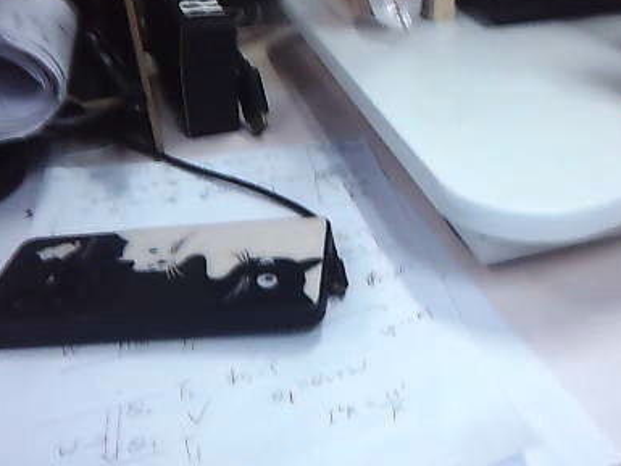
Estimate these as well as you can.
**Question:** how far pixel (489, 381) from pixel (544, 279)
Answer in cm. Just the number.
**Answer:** 8.0

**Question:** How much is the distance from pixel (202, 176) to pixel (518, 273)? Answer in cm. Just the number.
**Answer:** 21.7

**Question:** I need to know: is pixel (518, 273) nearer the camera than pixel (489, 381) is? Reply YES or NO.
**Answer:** NO.

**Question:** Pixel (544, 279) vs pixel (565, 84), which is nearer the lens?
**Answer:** pixel (544, 279)

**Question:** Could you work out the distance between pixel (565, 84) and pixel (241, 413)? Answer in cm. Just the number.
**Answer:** 27.8

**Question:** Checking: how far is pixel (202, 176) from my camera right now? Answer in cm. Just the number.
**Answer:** 48.3

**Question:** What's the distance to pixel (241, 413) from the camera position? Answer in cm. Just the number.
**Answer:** 30.6

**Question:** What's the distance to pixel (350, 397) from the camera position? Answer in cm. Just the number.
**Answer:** 30.9

